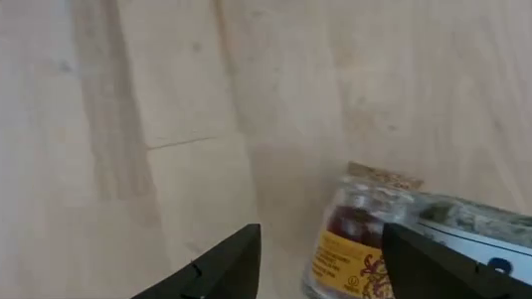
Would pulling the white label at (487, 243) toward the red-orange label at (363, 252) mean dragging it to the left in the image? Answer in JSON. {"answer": "yes"}
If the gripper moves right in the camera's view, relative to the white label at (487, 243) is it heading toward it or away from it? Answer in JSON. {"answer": "toward it"}
